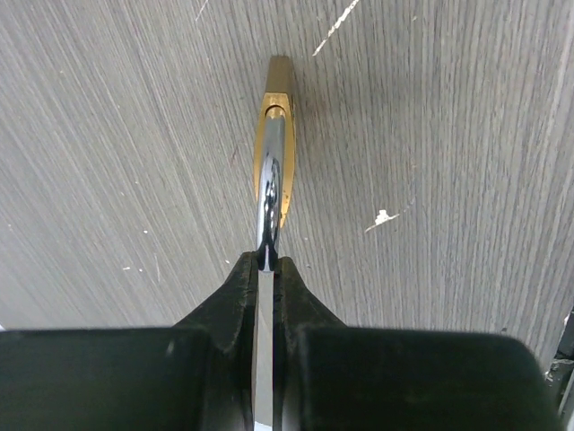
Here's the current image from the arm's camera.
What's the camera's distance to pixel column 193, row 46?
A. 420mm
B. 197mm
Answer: B
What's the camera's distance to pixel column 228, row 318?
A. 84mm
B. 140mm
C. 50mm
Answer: A
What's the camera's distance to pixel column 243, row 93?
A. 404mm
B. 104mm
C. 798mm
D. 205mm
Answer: D
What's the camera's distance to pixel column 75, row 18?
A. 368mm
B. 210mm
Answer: B
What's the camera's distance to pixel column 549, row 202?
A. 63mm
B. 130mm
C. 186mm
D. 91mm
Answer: C
